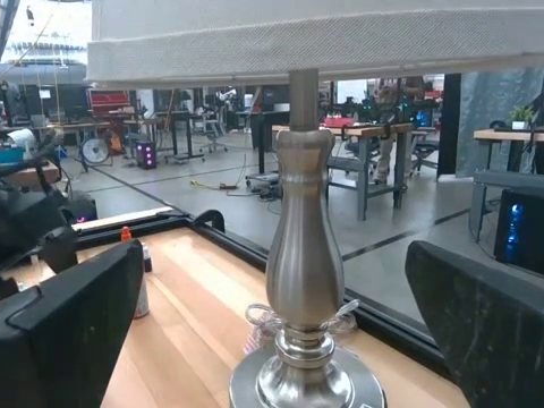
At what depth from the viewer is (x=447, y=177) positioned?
15.118ft

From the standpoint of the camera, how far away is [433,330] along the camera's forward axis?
98 millimetres

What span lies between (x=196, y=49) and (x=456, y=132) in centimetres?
484.6

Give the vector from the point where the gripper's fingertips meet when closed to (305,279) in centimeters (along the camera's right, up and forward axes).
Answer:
(2.3, -3.5, 15.1)

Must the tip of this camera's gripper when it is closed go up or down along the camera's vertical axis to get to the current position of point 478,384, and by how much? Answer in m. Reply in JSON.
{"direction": "down", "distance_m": 0.021}

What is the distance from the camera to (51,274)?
58.1 cm

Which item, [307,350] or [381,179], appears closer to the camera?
[307,350]

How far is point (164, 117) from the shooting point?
5.08 metres

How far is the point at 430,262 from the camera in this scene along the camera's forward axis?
9.9 cm

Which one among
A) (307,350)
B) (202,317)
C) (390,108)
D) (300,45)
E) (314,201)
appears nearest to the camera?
(300,45)

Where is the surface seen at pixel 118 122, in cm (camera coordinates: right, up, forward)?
(-217.3, 114.6, 497.3)

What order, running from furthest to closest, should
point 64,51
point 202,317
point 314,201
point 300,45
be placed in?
point 64,51, point 202,317, point 314,201, point 300,45

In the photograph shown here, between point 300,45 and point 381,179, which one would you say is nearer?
point 300,45

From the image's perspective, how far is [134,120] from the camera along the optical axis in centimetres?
494.3

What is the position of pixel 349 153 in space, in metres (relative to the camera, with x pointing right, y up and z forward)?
(0.887, 0.587, 4.369)

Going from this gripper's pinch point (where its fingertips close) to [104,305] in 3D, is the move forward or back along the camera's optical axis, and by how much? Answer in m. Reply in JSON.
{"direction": "back", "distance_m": 0.029}

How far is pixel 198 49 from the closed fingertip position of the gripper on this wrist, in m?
0.08

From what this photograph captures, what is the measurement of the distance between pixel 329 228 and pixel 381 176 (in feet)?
12.54

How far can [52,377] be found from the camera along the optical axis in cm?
6.3

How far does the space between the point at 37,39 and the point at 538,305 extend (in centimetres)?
549.8

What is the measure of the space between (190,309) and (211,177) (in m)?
4.17

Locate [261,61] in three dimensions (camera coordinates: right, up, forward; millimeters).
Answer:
(-4, 47, 121)

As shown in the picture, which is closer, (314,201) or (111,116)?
(314,201)

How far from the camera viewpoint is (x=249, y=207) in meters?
3.63

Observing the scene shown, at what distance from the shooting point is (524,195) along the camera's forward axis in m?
2.57

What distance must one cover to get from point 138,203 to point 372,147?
243.5 cm

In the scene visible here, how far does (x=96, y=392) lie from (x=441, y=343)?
0.273 ft
